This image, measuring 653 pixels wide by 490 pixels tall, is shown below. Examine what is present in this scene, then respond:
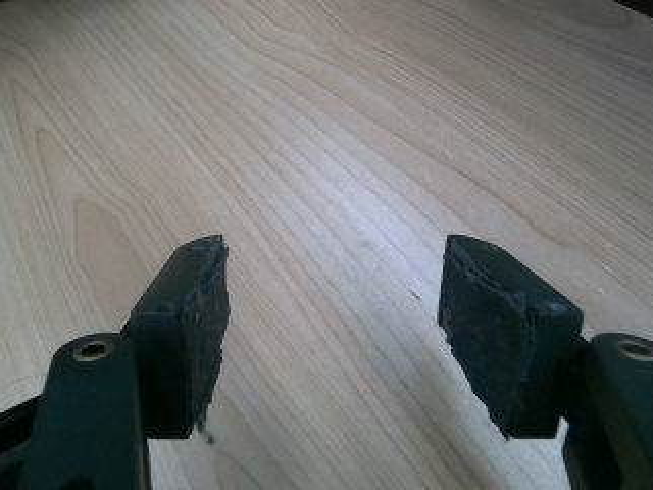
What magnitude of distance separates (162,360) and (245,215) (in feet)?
0.36

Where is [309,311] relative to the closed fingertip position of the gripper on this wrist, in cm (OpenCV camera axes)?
(-0.8, 1.6, 4.0)

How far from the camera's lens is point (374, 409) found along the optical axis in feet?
0.45

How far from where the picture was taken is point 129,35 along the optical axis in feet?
0.78

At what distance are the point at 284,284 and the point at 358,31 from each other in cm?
12.8

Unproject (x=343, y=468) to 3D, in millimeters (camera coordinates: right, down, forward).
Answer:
(5, 65, 130)

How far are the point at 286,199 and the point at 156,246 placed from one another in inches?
2.21

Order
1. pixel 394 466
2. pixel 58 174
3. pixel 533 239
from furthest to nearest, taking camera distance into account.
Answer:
pixel 58 174 > pixel 533 239 > pixel 394 466

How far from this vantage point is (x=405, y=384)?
0.14 metres

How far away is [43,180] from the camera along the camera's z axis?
0.20 metres

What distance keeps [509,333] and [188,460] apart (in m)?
0.11

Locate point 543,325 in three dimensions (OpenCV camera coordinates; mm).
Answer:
(33, 12, 70)

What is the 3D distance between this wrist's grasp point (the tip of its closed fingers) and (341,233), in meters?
0.05

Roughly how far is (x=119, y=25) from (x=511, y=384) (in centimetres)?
26.9

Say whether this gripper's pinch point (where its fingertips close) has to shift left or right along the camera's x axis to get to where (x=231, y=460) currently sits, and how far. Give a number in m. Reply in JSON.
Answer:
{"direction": "left", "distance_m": 0.031}

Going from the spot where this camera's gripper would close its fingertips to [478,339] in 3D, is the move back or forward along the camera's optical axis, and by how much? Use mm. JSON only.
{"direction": "back", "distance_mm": 28}

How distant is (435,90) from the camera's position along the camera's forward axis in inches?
7.30

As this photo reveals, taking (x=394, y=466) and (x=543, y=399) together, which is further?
(x=394, y=466)

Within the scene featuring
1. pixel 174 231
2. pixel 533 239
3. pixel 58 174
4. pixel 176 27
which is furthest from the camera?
pixel 176 27

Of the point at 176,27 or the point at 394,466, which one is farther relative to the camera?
the point at 176,27

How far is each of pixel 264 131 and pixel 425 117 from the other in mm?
68

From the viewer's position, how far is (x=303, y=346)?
148mm

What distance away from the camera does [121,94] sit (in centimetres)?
21.8

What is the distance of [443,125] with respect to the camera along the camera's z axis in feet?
0.58

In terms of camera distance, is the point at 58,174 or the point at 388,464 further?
the point at 58,174

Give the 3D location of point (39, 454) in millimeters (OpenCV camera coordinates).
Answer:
(-33, 24, 48)

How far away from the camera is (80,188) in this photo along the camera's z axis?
0.640 ft
